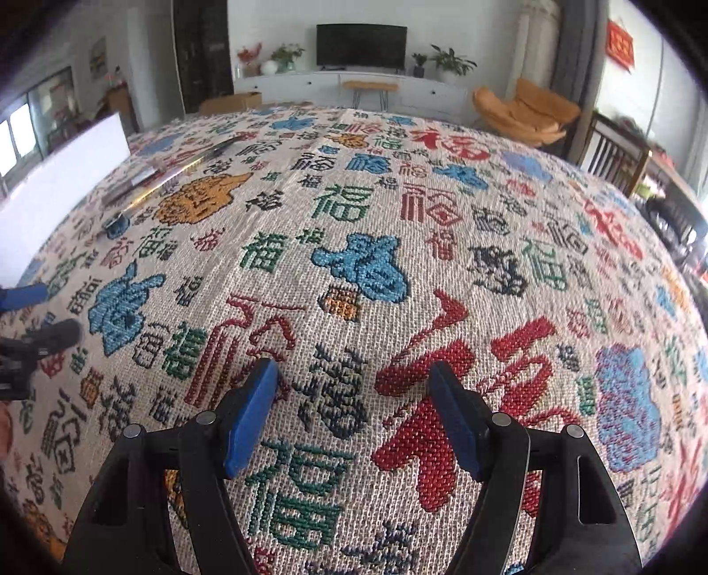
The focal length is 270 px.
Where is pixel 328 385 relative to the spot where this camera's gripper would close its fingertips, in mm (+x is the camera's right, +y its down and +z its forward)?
(-11, 5, -11)

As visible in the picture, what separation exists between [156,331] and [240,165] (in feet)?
0.688

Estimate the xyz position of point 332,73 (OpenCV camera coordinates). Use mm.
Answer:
(-176, -2060, 1944)

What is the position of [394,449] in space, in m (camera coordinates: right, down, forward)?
(0.018, 0.065, 0.100)

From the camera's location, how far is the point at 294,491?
8.6 cm

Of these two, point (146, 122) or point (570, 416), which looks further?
point (146, 122)

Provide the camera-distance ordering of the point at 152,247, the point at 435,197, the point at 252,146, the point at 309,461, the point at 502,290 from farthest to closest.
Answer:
the point at 252,146, the point at 435,197, the point at 152,247, the point at 502,290, the point at 309,461

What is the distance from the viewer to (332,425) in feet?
0.348

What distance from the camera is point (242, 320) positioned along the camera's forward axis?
13.8cm

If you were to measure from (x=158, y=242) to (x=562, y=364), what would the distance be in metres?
0.303

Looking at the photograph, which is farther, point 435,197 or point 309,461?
point 435,197

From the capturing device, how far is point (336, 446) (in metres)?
0.100

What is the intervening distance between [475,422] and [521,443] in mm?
17

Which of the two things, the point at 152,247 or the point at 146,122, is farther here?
the point at 146,122

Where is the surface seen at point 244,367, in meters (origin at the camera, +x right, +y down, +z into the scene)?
(-0.051, 0.036, 0.121)

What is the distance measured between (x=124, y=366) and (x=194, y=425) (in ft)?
0.317

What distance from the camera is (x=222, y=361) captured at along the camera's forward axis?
0.122m

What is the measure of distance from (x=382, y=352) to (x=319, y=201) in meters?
0.136

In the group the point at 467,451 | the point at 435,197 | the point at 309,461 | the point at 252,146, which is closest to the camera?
the point at 467,451

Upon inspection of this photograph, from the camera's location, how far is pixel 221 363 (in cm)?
12.1

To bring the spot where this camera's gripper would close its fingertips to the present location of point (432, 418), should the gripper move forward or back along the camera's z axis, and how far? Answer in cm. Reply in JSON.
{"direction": "back", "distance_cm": 2.0}

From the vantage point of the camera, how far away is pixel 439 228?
0.193 metres

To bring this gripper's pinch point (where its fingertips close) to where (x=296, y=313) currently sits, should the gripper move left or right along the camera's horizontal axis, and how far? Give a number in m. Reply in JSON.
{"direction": "left", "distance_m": 0.029}

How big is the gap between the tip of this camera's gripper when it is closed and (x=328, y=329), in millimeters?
23

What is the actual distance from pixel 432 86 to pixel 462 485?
2720mm

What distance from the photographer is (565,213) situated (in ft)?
0.761

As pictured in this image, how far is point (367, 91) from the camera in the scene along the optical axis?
2018 mm
